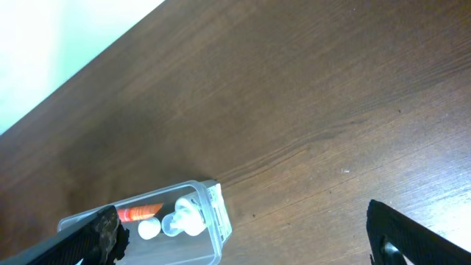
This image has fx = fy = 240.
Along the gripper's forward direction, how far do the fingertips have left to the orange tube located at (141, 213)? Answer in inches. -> 11.2 in
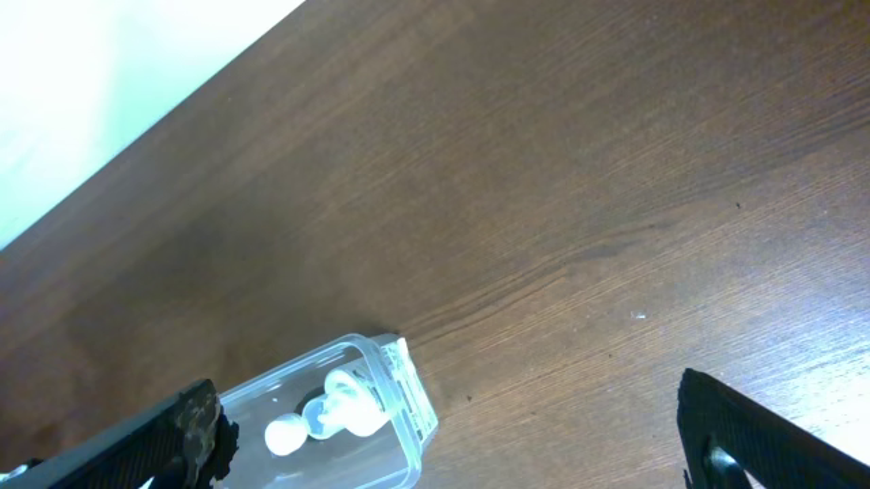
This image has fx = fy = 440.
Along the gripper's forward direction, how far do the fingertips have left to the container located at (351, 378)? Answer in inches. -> 8.5 in
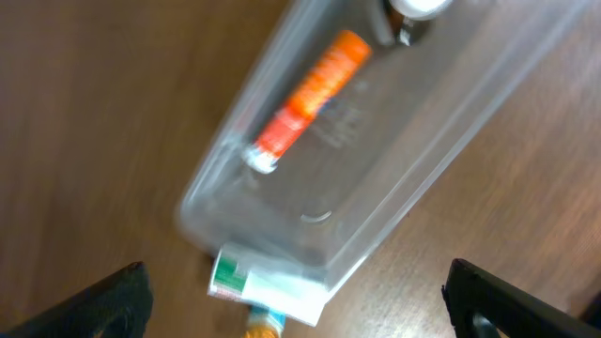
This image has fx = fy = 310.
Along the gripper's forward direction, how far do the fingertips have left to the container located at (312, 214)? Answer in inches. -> 7.8 in
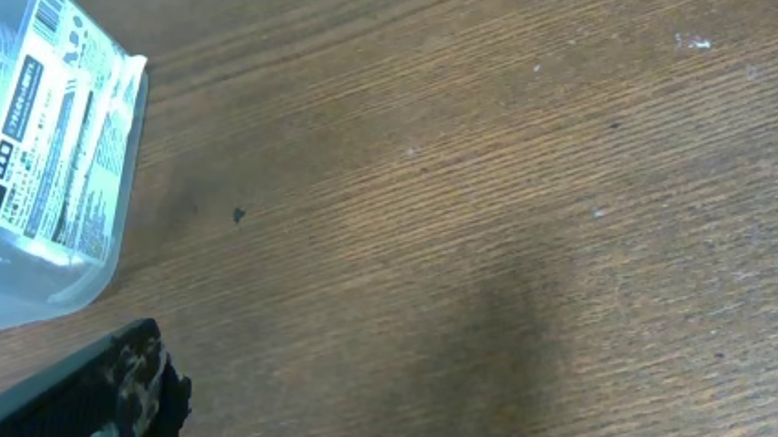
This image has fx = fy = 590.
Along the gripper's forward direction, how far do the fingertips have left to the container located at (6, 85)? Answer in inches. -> 3.8 in
